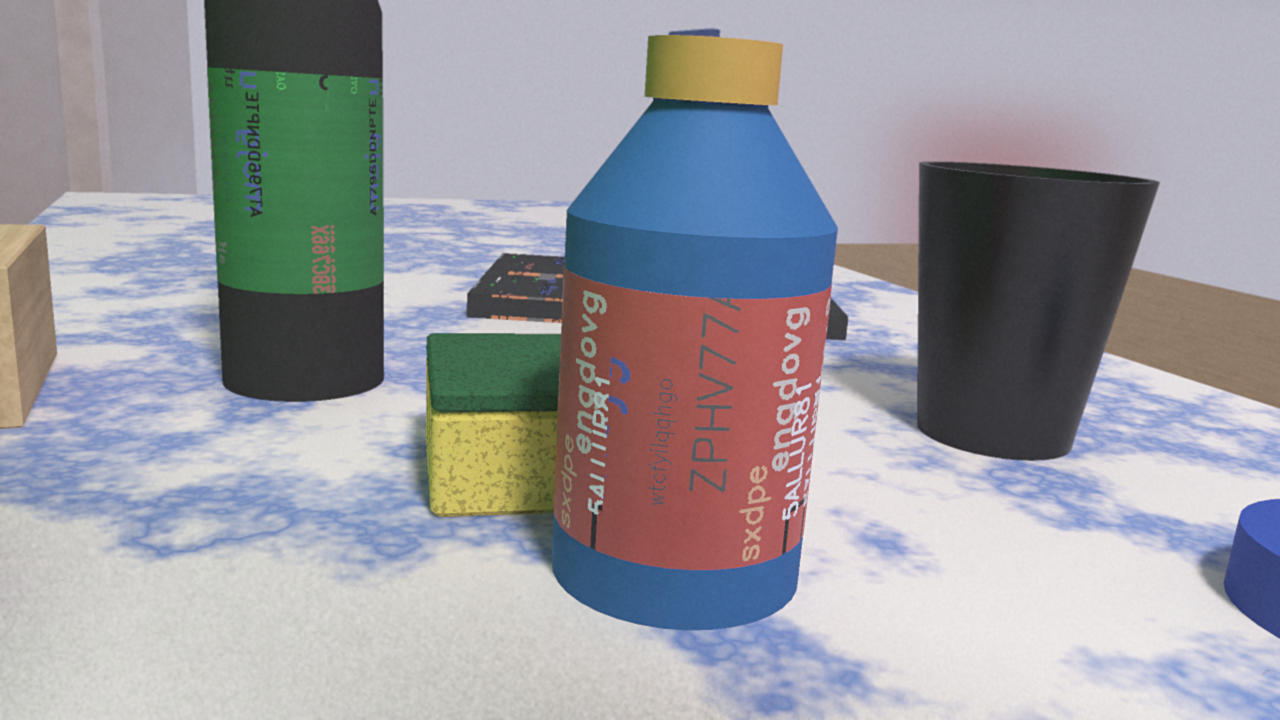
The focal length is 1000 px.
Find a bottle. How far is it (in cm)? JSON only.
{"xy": [692, 351], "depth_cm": 20.8}
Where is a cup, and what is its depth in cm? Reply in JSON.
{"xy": [1018, 299], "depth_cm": 32.9}
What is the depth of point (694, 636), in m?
0.222
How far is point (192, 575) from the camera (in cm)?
23.5
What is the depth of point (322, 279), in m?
0.354
